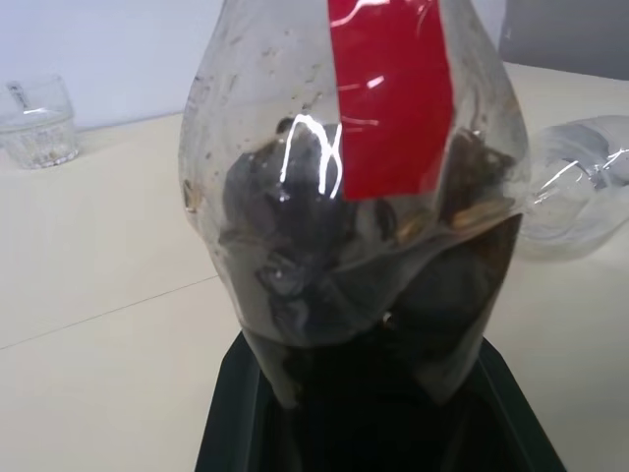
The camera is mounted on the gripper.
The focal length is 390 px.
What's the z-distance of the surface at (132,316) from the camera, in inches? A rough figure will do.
around 8 in
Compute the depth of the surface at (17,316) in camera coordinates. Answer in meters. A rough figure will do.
around 0.21 m
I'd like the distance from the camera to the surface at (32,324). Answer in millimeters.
around 206 mm
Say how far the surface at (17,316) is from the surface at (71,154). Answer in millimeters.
around 268 mm
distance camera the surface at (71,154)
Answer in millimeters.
around 420 mm
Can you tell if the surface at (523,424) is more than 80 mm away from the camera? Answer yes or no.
no
